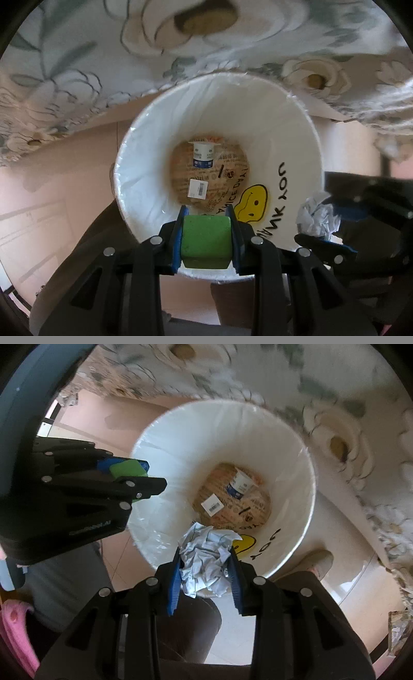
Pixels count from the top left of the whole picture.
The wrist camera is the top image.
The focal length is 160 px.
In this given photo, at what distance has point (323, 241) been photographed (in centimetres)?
8.8

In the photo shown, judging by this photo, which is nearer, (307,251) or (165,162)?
(307,251)

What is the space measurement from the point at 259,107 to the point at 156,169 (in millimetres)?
198

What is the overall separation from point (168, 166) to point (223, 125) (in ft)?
0.537

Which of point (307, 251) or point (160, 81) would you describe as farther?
point (160, 81)

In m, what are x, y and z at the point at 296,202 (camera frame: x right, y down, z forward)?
(0.132, 0.046, 0.208)

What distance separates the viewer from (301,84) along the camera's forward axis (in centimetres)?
14.7

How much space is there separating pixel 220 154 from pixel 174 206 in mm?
183

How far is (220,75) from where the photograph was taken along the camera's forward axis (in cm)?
14.1

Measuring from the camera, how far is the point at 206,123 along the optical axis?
291 millimetres

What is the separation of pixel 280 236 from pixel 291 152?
4.95 inches

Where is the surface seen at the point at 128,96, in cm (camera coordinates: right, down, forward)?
(-7.2, -6.8, 11.9)

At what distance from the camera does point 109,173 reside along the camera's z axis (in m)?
0.400

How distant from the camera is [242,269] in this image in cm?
6.5

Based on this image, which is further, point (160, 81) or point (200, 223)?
point (160, 81)

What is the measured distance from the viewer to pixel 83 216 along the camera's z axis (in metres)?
0.395

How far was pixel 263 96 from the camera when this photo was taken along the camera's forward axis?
0.177m
